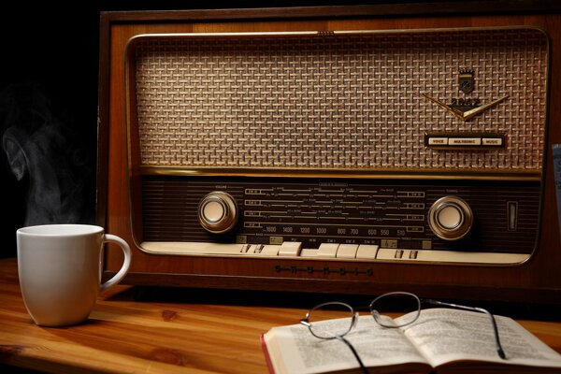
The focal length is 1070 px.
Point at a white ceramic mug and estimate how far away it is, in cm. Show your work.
Location: (64, 270)
Edges: (32, 317), (94, 226)
Span in the image = √((94 − 32)² + (317 − 226)²) = 110 px
True span ≈ 11.3 cm
Depth = focal length × true span / span in the image = 1070 × 11.3 / 110 = 109.9 cm
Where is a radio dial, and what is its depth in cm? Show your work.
Location: (450, 218)
Edges: (428, 210), (470, 225)
Span in the image = √((470 − 428)² + (225 − 210)²) = 45 px
True span ≈ 4.8 cm
Depth = focal length × true span / span in the image = 1070 × 4.8 / 45 = 114.1 cm
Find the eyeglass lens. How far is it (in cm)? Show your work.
Location: (395, 309)
Edges: (370, 311), (420, 307)
Span in the image = √((420 − 370)² + (311 − 307)²) = 50 px
True span ≈ 5.5 cm
Depth = focal length × true span / span in the image = 1070 × 5.5 / 50 = 117.7 cm
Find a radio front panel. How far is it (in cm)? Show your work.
Location: (340, 136)
Edges: (131, 132), (542, 143)
Span in the image = √((542 − 131)² + (143 − 132)²) = 411 px
True span ≈ 45.7 cm
Depth = focal length × true span / span in the image = 1070 × 45.7 / 411 = 119.0 cm
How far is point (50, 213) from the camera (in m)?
1.46
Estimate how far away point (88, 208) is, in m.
1.51
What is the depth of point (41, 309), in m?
1.10
